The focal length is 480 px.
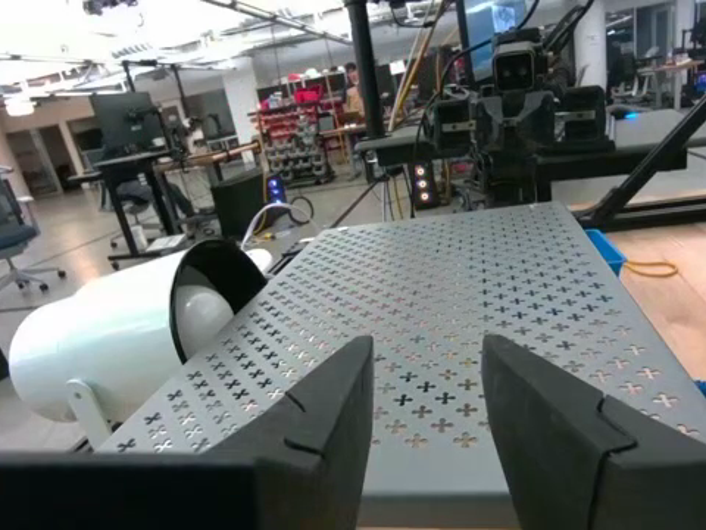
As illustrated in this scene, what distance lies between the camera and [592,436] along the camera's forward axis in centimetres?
6.0

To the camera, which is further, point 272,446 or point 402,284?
point 402,284

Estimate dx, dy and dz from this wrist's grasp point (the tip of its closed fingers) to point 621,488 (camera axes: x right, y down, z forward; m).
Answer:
(0.013, 0.006, -0.056)

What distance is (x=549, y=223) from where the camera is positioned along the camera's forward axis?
32.8 cm

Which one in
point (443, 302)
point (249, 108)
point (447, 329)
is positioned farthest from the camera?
point (249, 108)

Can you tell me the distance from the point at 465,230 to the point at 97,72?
18.504 feet

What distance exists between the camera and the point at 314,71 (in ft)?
15.68

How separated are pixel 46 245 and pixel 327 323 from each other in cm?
582.5

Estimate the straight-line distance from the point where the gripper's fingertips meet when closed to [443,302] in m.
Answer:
0.14

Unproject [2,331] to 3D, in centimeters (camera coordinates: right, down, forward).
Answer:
(-240.4, 46.1, 342.1)

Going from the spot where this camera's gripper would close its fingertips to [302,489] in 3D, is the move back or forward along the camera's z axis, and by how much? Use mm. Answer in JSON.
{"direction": "back", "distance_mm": 60}

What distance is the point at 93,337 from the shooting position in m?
0.29

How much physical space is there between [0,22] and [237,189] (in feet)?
8.75

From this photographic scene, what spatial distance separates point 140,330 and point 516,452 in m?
0.24

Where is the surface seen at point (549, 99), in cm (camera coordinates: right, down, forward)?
(21.2, -17.9, 50.0)

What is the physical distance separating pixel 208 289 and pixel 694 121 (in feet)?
2.19

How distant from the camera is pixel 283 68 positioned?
484.3 centimetres

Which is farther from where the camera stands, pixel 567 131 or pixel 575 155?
pixel 575 155

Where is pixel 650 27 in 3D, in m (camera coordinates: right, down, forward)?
(2.485, -1.984, 3.787)

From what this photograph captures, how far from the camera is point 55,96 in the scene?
16.635 ft

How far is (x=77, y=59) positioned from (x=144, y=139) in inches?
58.58

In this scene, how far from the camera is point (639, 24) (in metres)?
3.83

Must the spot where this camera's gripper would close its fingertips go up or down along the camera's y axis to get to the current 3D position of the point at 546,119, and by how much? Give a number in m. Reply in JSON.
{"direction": "up", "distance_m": 0.178}

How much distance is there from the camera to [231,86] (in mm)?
4921

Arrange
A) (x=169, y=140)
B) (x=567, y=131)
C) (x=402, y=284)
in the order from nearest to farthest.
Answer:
(x=402, y=284) → (x=567, y=131) → (x=169, y=140)

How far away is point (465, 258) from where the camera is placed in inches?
11.50

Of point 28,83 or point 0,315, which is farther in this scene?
point 28,83
